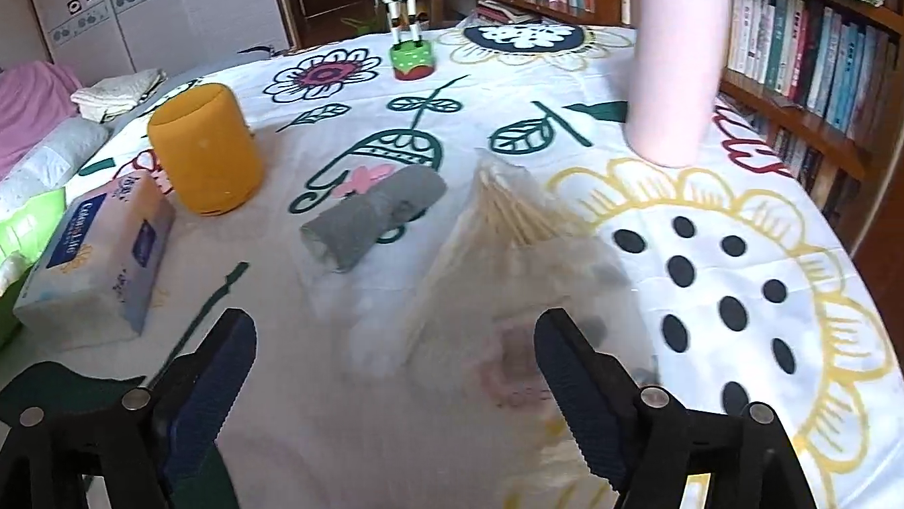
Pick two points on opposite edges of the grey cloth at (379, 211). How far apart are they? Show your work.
Real size ≈ 8.8 cm
Edge pixels: (313, 255), (438, 174)
Size in the image = √((438 − 313)² + (255 − 174)²) = 149 px
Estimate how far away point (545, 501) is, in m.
0.113
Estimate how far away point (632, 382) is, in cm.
7.2
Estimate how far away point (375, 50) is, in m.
0.512
